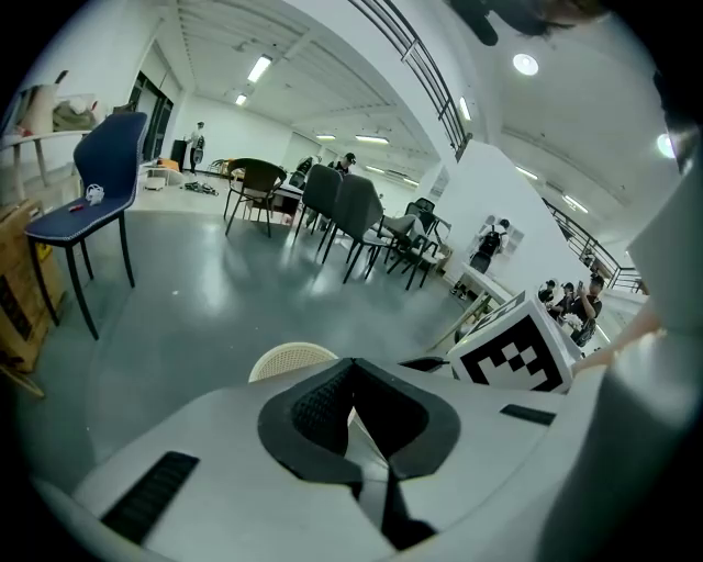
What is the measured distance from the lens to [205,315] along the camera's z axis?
0.649m

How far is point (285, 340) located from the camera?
29.98 inches

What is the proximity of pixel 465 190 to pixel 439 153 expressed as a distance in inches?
50.79

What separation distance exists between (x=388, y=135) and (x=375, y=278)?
440.0cm

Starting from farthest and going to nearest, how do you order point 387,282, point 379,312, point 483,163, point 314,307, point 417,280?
1. point 483,163
2. point 417,280
3. point 387,282
4. point 379,312
5. point 314,307

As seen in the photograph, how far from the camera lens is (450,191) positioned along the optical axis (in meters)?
3.885

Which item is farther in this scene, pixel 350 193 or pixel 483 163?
pixel 483 163

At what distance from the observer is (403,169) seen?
5.325m

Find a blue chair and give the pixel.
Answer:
[98,182]

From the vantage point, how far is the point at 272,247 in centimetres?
147.1

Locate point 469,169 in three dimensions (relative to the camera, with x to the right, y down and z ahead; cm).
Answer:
(320.7, -291.6, 348.0)

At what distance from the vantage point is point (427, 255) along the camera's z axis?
6.843ft

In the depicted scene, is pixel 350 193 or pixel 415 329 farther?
pixel 415 329

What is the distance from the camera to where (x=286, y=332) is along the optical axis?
2.650 feet

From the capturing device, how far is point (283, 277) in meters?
1.180

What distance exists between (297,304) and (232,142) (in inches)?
258.29

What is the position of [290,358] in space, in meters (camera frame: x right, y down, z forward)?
(-0.186, 0.252, 0.467)

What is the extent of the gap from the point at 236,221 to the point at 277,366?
1.824m
